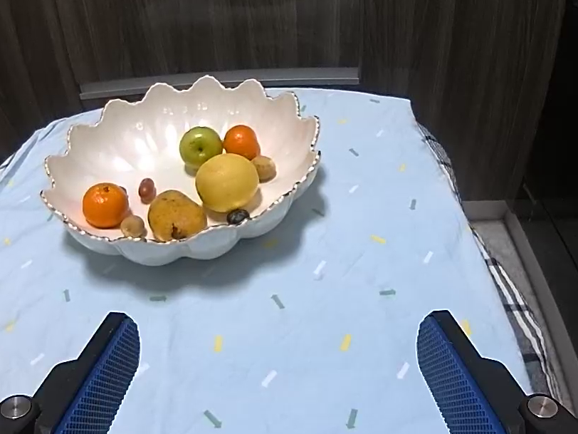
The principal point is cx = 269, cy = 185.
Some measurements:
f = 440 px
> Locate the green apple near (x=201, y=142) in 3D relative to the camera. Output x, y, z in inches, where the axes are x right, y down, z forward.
(-3.2, -2.4, 18.2)
